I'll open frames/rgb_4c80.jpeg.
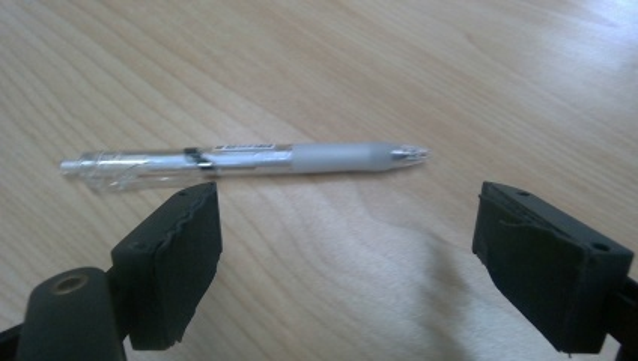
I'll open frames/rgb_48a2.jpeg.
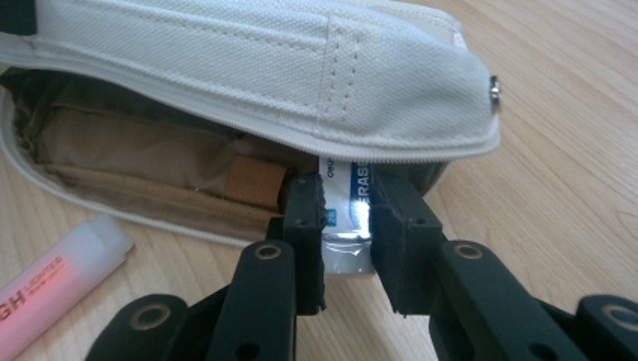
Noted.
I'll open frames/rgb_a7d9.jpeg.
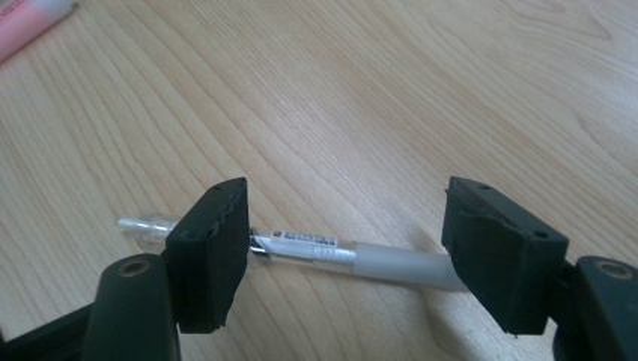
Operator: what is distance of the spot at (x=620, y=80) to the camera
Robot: 14.4 centimeters, roughly.
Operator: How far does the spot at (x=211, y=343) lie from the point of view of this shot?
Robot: 11.5 centimeters or so.
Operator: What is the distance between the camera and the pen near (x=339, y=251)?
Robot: I'd say 11.5 centimeters.
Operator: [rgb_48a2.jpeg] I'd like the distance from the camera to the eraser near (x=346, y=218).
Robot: Looks like 9.5 centimeters.
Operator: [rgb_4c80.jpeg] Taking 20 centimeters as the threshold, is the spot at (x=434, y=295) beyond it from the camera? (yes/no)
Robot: No.
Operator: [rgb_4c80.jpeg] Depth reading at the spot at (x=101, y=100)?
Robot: Roughly 15.7 centimeters from the viewpoint.
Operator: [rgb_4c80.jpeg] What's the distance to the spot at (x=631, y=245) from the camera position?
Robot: Roughly 11.5 centimeters from the viewpoint.
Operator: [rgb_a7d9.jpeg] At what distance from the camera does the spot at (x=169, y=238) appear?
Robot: 6.6 centimeters or so.
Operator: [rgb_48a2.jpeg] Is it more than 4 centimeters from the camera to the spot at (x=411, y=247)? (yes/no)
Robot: Yes.
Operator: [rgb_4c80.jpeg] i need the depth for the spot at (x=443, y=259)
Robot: The spot at (x=443, y=259) sits about 11.6 centimeters away.
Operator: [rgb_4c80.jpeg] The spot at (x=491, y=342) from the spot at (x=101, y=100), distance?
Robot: About 19.2 centimeters.
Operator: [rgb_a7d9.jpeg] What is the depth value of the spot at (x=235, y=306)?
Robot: I'd say 12.0 centimeters.
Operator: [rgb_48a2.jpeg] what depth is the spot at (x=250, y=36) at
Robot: Looks like 9.1 centimeters.
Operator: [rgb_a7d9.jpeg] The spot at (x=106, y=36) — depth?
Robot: Looks like 19.0 centimeters.
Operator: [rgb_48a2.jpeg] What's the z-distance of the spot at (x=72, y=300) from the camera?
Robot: It's 13.4 centimeters away.
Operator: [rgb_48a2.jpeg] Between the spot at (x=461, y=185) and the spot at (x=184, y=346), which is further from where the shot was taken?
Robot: The spot at (x=461, y=185) sits farther back.
